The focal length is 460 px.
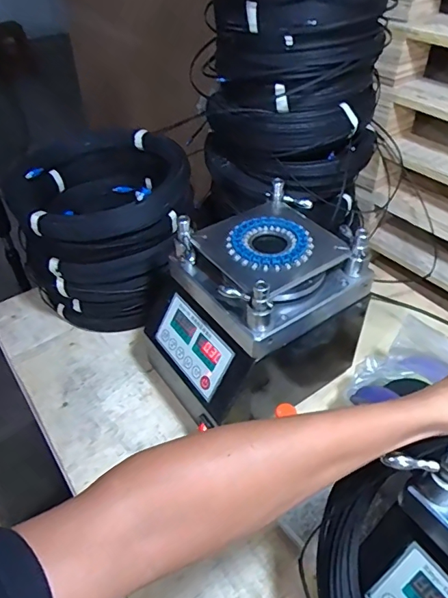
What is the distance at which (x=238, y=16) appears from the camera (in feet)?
2.68

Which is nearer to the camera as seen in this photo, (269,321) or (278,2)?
(269,321)

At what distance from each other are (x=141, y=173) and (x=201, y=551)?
0.87 meters

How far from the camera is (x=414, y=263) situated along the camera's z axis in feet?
3.79

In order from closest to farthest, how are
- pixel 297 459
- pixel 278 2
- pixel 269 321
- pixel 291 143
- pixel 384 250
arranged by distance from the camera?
pixel 297 459 < pixel 269 321 < pixel 278 2 < pixel 291 143 < pixel 384 250

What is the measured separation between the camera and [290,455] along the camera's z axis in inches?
12.38

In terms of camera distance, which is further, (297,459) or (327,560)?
(327,560)

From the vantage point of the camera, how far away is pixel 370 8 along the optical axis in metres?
0.76

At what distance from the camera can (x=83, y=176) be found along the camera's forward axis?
3.170 ft

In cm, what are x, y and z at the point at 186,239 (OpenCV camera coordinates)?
(-5.4, -8.5, 65.5)

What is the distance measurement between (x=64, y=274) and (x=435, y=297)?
850 mm

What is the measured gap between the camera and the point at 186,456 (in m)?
0.30

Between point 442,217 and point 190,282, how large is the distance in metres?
0.67

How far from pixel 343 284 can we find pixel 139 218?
1.092 feet

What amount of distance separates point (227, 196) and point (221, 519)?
79.1 centimetres

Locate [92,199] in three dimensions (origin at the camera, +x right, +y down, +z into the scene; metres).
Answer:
(-0.289, -0.219, 1.008)

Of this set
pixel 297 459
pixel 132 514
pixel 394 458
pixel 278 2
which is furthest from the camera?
pixel 278 2

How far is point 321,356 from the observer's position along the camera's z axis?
793 millimetres

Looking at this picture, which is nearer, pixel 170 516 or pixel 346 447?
pixel 170 516

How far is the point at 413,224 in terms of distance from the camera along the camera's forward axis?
3.544 feet

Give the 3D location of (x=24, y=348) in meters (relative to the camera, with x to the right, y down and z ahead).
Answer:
(-0.381, 0.094, 0.875)

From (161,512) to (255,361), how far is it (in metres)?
0.33

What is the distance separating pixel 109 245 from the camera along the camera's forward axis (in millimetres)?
747
